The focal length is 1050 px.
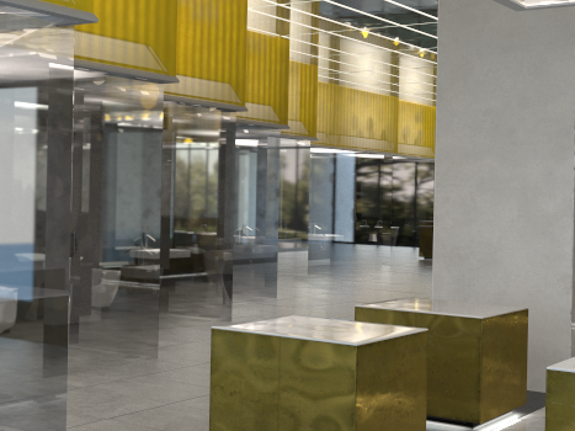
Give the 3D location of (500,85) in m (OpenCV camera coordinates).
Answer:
(2.52, -1.64, 14.57)

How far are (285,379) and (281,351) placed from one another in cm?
23

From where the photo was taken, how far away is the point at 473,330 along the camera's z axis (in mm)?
11543

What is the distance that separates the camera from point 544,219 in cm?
1436

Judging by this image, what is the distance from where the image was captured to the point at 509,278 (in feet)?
47.7

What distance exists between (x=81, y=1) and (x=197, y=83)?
9056 mm

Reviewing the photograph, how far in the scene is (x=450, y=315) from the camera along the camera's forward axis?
38.2 ft

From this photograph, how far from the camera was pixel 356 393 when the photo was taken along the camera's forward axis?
348 inches

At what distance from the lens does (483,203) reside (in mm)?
14667

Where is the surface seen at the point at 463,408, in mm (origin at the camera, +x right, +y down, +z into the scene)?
(1640, 1917, 11588)

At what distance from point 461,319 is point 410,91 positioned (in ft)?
87.2

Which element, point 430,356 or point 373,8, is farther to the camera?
point 373,8

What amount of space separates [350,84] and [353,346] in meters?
26.8

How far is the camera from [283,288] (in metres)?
27.7

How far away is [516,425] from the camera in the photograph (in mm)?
12106

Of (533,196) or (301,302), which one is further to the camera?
(301,302)

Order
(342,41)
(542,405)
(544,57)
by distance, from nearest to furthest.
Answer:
(542,405), (544,57), (342,41)

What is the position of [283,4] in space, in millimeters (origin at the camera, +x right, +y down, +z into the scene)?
(-80, -3951, 20514)

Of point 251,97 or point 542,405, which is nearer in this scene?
point 542,405

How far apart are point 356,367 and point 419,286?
72.5 ft

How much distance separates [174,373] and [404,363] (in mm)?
4683

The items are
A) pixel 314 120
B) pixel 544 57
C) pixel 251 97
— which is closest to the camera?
pixel 544 57

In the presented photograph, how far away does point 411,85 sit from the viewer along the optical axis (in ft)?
117
